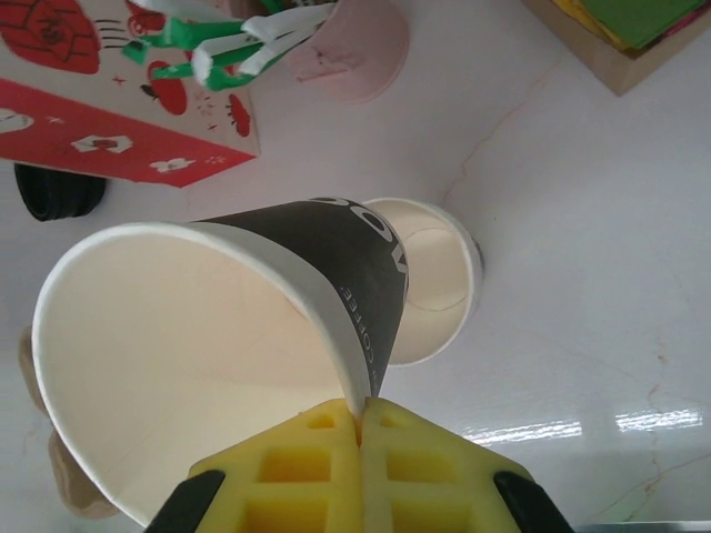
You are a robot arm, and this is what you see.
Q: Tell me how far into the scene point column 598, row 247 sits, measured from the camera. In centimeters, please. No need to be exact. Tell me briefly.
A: From the viewpoint of this photo, point column 598, row 247 is 31 centimeters away.
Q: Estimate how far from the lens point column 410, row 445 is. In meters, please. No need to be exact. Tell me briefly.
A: Point column 410, row 445 has a depth from the camera of 0.07 meters.
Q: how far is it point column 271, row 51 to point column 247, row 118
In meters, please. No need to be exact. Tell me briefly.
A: The Euclidean distance from point column 271, row 51 to point column 247, row 118 measures 0.21 meters.
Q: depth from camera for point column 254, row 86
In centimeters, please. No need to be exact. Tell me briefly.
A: Point column 254, row 86 lies at roughly 42 centimeters from the camera.
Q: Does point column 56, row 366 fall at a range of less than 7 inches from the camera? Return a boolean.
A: true
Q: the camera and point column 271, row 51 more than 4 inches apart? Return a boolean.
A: true
